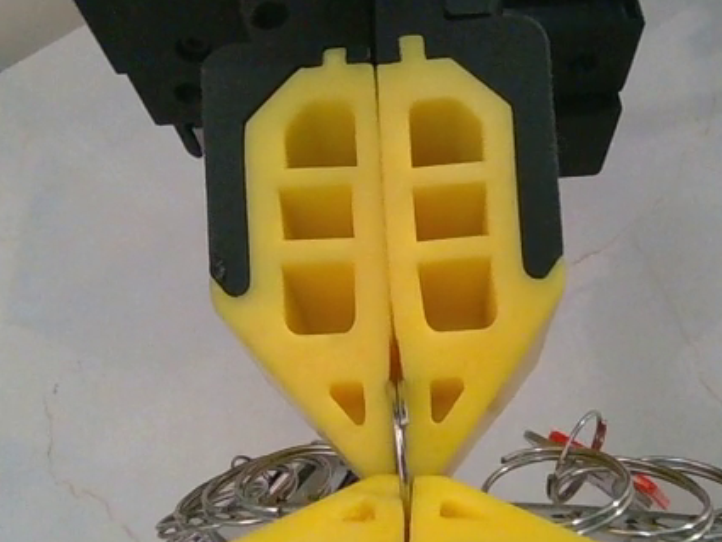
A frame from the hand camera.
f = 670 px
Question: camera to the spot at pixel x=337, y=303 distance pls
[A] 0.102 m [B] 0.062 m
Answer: A

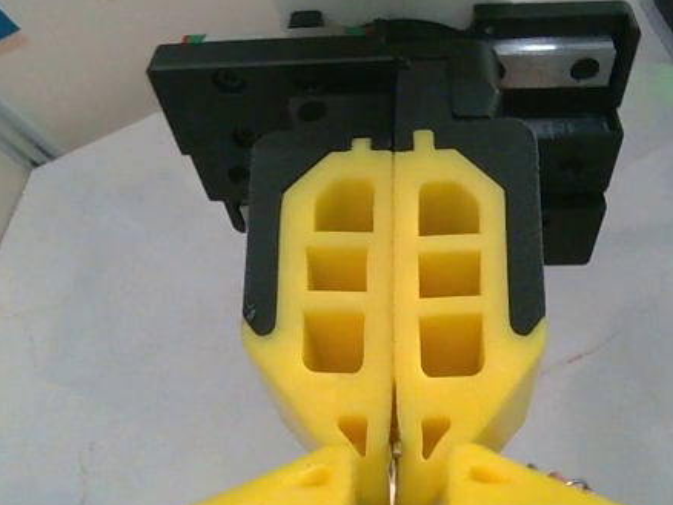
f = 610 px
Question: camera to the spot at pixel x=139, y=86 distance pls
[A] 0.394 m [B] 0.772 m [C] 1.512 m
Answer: B

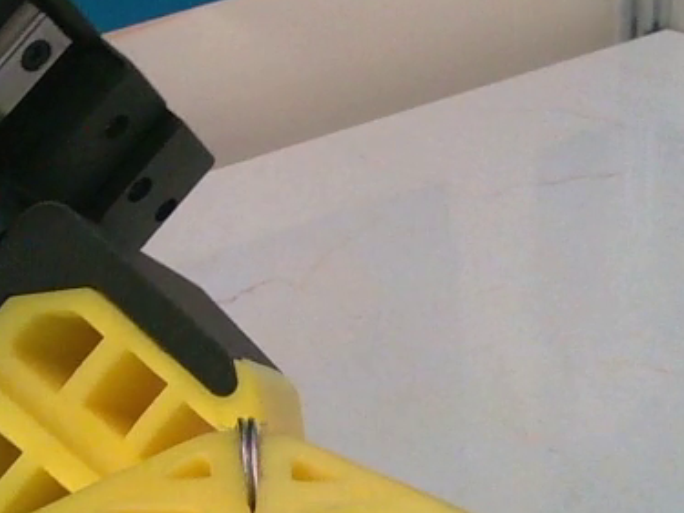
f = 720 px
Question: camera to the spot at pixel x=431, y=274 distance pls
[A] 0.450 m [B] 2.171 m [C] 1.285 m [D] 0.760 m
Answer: A

